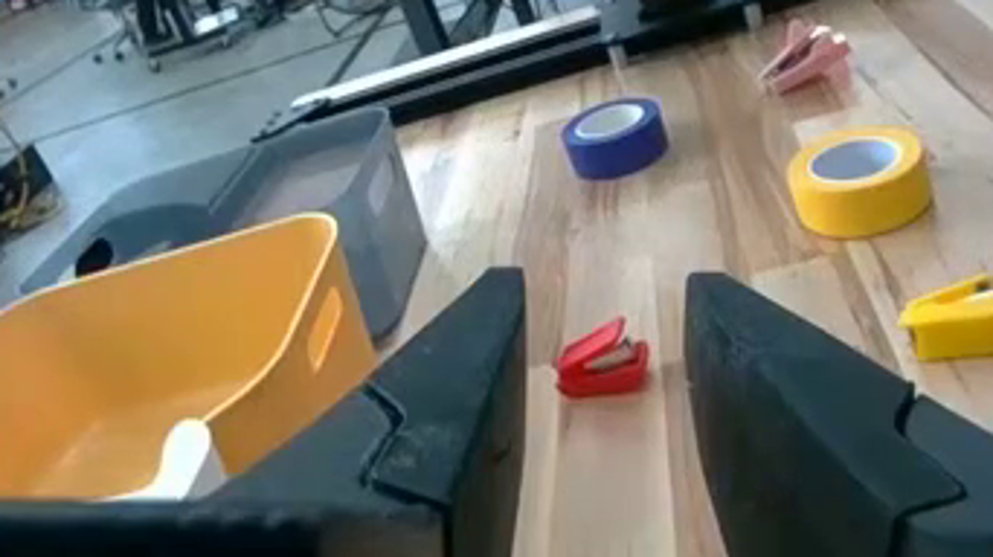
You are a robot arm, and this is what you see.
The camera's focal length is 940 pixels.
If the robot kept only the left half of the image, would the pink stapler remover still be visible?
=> No.
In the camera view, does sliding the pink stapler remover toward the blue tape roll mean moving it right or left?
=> Left.
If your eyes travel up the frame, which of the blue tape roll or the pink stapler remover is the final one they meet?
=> The pink stapler remover.
